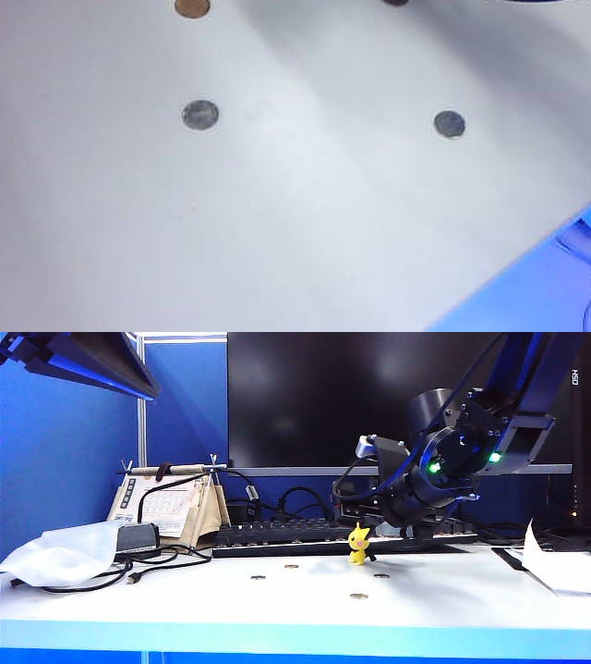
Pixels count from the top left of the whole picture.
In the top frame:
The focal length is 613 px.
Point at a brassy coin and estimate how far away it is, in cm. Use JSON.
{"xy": [193, 4], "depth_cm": 37.6}
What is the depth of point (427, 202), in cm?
32.8
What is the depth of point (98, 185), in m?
0.307
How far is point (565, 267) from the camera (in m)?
1.095
